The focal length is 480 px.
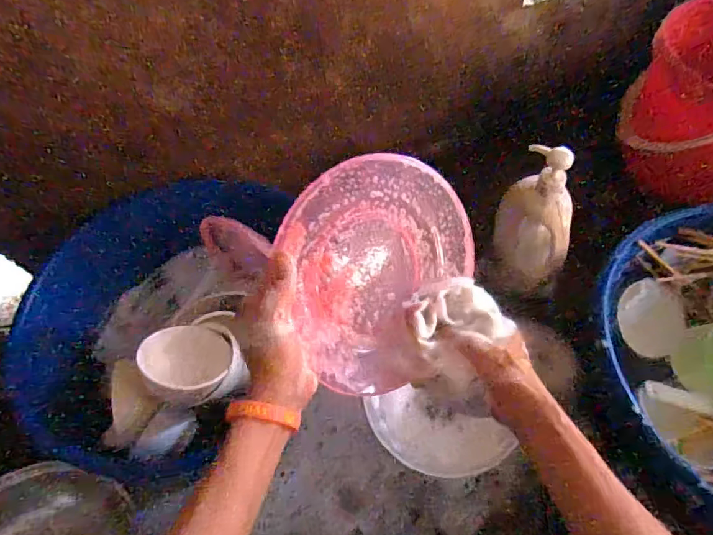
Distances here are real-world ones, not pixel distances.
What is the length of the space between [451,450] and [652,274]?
432mm

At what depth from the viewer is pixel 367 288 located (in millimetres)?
482

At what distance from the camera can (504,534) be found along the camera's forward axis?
0.390 meters

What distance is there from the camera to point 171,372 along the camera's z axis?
25.34 inches

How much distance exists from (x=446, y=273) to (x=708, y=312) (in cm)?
39.9

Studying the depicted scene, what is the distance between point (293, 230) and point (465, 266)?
20.8cm

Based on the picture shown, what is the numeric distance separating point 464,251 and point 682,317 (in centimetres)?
35.8

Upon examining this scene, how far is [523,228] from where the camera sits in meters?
0.706

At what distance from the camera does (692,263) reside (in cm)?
66.3

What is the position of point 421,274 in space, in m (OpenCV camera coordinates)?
(0.069, 0.008, 0.513)

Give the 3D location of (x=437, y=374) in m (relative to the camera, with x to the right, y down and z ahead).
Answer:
(0.080, 0.105, 0.471)

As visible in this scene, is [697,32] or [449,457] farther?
[697,32]

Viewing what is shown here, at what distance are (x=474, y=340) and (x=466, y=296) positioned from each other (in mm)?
56

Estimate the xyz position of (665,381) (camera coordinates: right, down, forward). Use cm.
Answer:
(39.7, 14.6, 61.1)

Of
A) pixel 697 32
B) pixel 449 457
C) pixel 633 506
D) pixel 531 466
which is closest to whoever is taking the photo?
pixel 633 506

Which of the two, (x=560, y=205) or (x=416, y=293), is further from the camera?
(x=560, y=205)

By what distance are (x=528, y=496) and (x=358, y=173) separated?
31.1cm

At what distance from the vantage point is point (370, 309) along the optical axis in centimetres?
48.4

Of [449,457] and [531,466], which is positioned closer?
[531,466]

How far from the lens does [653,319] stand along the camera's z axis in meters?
0.644

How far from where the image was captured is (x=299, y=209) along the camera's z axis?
1.353 feet

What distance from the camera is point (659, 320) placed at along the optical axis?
64.3 centimetres

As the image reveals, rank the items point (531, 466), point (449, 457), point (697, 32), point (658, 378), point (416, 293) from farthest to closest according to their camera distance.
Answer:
point (697, 32) → point (658, 378) → point (416, 293) → point (449, 457) → point (531, 466)
